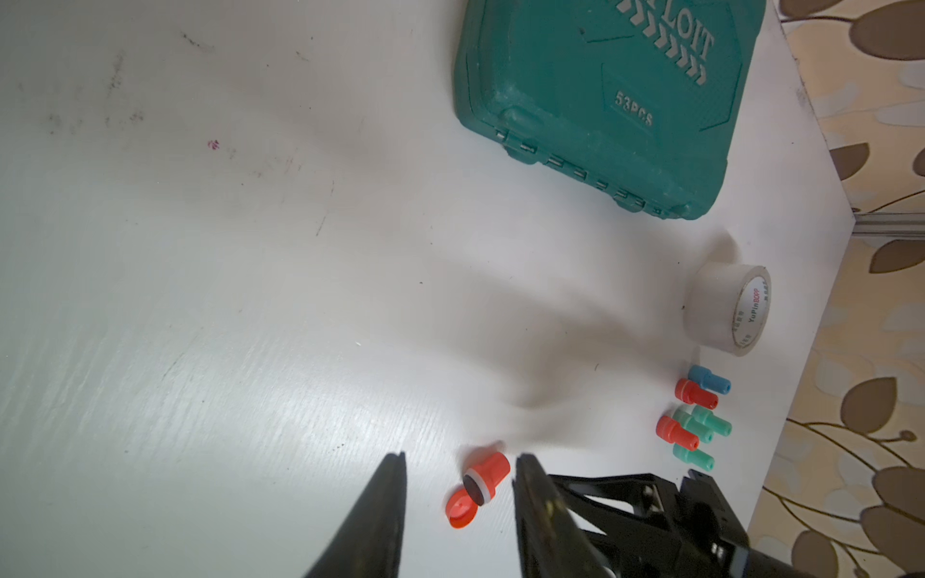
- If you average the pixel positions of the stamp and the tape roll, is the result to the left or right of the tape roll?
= left
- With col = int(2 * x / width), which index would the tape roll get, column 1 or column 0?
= column 1
